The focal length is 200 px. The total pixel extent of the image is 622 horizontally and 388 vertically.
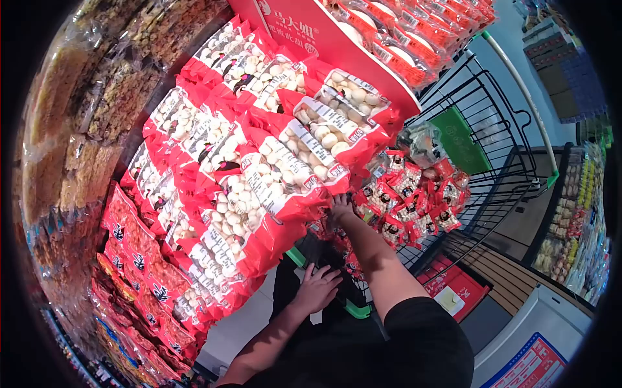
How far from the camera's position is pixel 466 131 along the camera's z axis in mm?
501

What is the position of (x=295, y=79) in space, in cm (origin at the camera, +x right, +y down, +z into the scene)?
(-2.2, -11.8, 18.3)

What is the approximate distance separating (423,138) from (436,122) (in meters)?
0.087

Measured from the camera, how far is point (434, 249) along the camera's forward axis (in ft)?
3.762

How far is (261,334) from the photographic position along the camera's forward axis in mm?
379

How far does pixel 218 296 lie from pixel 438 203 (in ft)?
2.260

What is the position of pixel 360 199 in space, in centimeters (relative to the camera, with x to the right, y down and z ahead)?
(15.4, 2.5, 68.9)

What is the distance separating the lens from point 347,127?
162 millimetres

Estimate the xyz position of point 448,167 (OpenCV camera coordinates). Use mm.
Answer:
(465, -90, 588)

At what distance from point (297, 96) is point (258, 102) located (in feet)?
0.137

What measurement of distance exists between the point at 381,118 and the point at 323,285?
45.3cm

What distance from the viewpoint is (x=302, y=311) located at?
17.07 inches

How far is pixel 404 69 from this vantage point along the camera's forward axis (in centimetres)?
16.5

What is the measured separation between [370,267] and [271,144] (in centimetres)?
33.8

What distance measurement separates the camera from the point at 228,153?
0.201 m

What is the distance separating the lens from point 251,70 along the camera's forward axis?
190 mm

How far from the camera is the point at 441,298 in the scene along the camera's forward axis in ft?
2.649
